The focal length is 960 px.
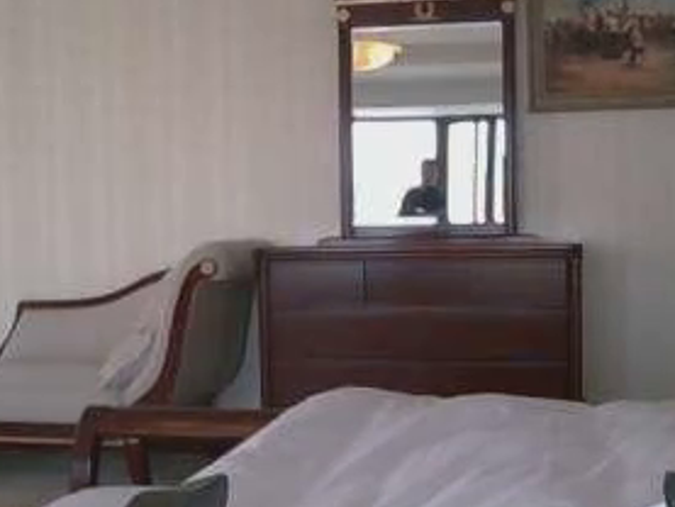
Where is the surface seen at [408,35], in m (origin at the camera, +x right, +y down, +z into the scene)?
(0.269, -0.818, 3.626)

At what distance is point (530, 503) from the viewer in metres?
1.118

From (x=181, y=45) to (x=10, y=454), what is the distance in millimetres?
1707

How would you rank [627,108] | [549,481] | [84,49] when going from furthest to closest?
1. [84,49]
2. [627,108]
3. [549,481]

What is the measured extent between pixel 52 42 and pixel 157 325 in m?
1.386

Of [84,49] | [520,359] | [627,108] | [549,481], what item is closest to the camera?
[549,481]

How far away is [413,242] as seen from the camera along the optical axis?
3279mm

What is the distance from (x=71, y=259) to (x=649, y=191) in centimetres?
227.4

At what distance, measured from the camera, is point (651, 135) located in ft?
11.477

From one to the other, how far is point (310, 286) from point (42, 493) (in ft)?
3.706

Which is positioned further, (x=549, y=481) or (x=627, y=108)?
(x=627, y=108)

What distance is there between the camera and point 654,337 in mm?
3516

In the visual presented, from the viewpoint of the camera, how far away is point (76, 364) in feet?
12.095

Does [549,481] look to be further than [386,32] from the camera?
No

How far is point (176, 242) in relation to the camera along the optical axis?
385.8 centimetres

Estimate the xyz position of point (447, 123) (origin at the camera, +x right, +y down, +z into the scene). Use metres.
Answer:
(0.415, -0.489, 3.618)

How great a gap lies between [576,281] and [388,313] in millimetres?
635

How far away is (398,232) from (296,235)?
40.4 centimetres

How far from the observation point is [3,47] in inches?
156.24

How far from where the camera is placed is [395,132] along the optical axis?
11.997 feet

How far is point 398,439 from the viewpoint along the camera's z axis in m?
1.449

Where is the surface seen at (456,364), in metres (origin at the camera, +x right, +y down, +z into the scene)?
(0.403, 0.373, 3.216)
